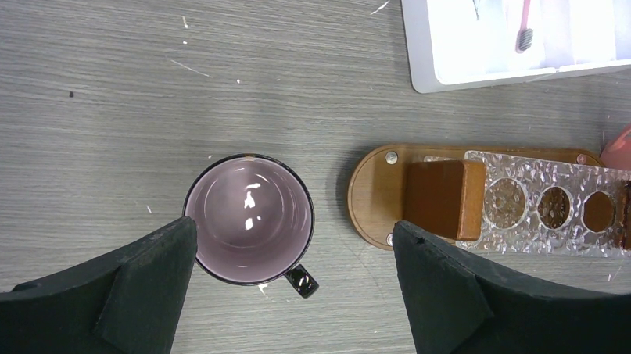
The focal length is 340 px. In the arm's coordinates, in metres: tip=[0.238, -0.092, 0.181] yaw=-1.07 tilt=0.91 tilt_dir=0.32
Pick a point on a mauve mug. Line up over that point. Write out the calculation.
Mauve mug: pixel (247, 203)
Spot straight below the gripper: (257, 208)
Offset right in the picture ≈ -0.008 m
Offset up in the picture ≈ 0.004 m
Picture right, in the arm's axes = (cos(yaw), sin(yaw)) = (cos(-1.07), sin(-1.07)) = (0.480, -0.877)
Picture up, in the arm's axes = (-sin(yaw), cos(yaw)) = (0.877, 0.480)
Move = offset right · picture right + offset up · picture up = -0.008 · (0.480, -0.877) + 0.004 · (0.877, 0.480) = (0.000, 0.009) m
Goal = tip + move = (0.238, -0.092) + (0.000, 0.009) = (0.238, -0.083) m
Length of the move = √(0.000² + 0.009²) = 0.009 m
Lined up before moving (within 0.02 m)? 0.009 < 0.02, so yes
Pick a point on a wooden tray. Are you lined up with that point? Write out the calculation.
Wooden tray: pixel (376, 187)
Spot straight below the gripper: (257, 208)
Offset right in the picture ≈ 0.109 m
Offset up in the picture ≈ 0.019 m
Picture right, in the arm's axes = (cos(yaw), sin(yaw)) = (cos(-1.07), sin(-1.07)) = (0.480, -0.877)
Picture up, in the arm's axes = (-sin(yaw), cos(yaw)) = (0.877, 0.480)
Move = offset right · picture right + offset up · picture up = 0.109 · (0.480, -0.877) + 0.019 · (0.877, 0.480) = (0.069, -0.086) m
Goal = tip + move = (0.238, -0.092) + (0.069, -0.086) = (0.307, -0.178) m
Length of the move = √(0.069² + (-0.086)²) = 0.110 m
Lined up (within 0.02 m)? 0.110 ≥ 0.02, so no
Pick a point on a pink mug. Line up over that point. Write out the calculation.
Pink mug: pixel (615, 155)
Spot straight below the gripper: (257, 208)
Offset right in the picture ≈ 0.400 m
Offset up in the picture ≈ 0.056 m
Picture right, in the arm's axes = (cos(yaw), sin(yaw)) = (cos(-1.07), sin(-1.07)) = (0.480, -0.877)
Picture up, in the arm's axes = (-sin(yaw), cos(yaw)) = (0.877, 0.480)
Move = offset right · picture right + offset up · picture up = 0.400 · (0.480, -0.877) + 0.056 · (0.877, 0.480) = (0.241, -0.324) m
Goal = tip + move = (0.238, -0.092) + (0.241, -0.324) = (0.479, -0.416) m
Length of the move = √(0.241² + (-0.324)²) = 0.404 m
Lined up before moving (within 0.02 m)? 0.404 ≥ 0.02, so no
